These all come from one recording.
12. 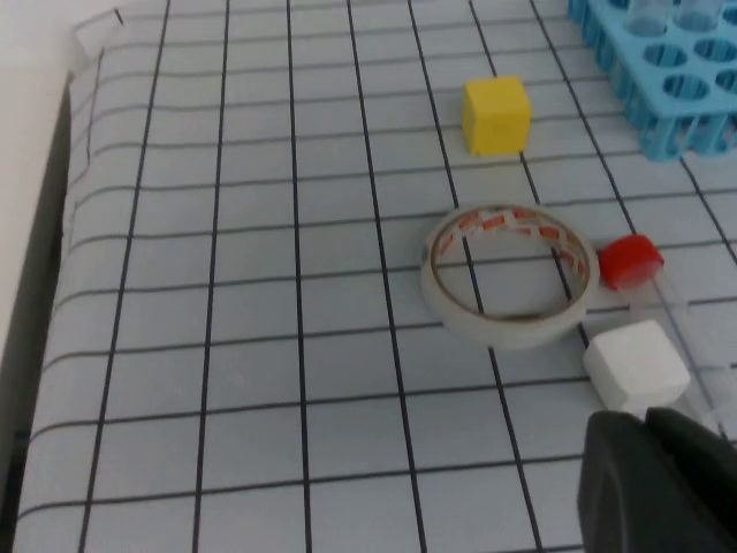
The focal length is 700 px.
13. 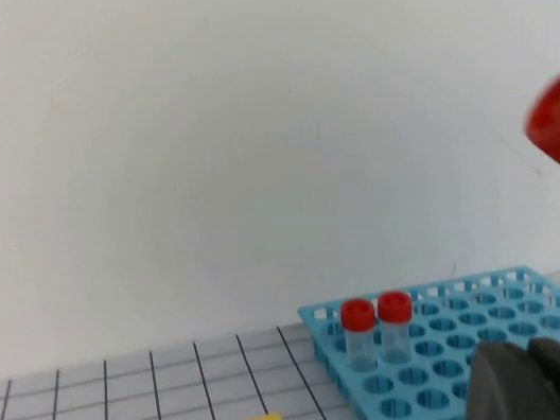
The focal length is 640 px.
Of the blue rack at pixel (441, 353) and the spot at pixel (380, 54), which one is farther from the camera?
spot at pixel (380, 54)
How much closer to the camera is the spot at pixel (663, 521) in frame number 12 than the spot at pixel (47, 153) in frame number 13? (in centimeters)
56.0
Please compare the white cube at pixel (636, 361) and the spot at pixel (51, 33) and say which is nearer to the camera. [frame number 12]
white cube at pixel (636, 361)
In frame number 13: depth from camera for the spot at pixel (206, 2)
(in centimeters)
62.8
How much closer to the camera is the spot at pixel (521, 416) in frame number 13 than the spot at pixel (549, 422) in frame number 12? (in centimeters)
25.6
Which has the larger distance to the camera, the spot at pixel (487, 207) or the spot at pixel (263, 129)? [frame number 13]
spot at pixel (487, 207)
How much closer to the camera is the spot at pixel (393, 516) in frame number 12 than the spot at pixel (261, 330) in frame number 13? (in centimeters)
45.2
